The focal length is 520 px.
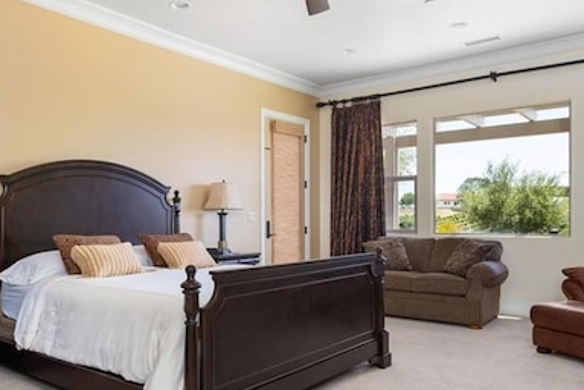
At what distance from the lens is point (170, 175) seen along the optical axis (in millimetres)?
5304

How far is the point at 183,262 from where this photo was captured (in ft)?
13.8

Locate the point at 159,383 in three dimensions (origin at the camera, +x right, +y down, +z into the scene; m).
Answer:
(-0.64, 0.90, 2.39)

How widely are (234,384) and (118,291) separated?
87 centimetres

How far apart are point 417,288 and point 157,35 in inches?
151

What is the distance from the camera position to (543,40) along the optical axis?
5902mm

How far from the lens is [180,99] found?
17.9ft

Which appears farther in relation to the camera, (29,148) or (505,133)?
(505,133)

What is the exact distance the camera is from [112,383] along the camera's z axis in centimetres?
268

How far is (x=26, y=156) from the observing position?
3.99 metres

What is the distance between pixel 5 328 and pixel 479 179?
17.8ft

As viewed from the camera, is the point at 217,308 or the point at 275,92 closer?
the point at 217,308

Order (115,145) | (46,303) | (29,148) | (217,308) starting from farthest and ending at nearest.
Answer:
(115,145), (29,148), (46,303), (217,308)

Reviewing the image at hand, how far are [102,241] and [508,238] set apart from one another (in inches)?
179

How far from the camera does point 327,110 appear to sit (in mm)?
7590

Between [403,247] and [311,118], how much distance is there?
234cm

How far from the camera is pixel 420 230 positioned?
683cm

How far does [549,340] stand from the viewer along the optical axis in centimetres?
441

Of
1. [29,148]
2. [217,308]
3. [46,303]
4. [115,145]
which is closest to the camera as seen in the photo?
[217,308]

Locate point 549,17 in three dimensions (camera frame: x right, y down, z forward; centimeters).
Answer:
(240, -167, 523)

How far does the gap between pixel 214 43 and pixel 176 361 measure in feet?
13.1

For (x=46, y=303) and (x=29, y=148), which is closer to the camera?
(x=46, y=303)

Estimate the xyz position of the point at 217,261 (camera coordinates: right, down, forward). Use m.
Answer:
(-0.75, 0.66, 5.06)
